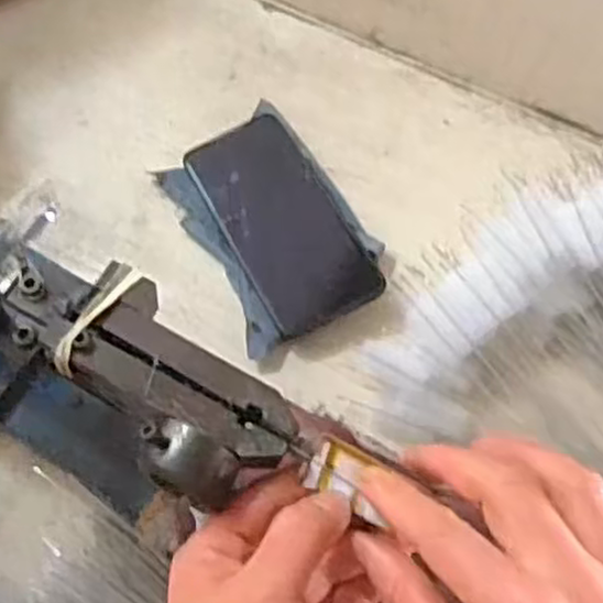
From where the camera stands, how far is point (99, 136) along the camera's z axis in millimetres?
568

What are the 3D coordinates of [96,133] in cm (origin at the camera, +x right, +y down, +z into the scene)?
(-15.5, -12.7, 56.8)

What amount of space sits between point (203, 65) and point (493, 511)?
16.80 inches

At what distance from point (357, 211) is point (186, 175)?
0.410ft

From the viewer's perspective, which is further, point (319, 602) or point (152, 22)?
point (152, 22)

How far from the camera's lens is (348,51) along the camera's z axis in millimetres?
645

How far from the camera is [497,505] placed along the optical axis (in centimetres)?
30.6

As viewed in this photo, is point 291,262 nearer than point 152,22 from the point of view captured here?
Yes

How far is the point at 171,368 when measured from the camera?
1.116 feet

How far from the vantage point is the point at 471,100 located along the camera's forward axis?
632mm

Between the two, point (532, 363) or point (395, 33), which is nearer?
point (532, 363)

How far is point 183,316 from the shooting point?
0.523 meters

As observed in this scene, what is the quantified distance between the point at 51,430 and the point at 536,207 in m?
0.326

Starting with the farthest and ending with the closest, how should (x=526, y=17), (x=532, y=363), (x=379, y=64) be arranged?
(x=379, y=64), (x=526, y=17), (x=532, y=363)

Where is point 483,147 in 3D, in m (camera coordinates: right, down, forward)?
(0.129, -0.114, 0.601)

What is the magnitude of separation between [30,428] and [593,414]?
0.338 m

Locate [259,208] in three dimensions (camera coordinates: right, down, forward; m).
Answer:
(-0.031, -0.066, 0.548)

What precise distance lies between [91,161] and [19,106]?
0.276 feet

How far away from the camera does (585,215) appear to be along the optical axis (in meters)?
0.507

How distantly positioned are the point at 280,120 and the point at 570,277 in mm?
225

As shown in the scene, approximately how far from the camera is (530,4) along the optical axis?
0.572 m

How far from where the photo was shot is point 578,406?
521 mm

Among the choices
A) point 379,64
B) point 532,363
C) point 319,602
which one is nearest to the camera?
point 319,602
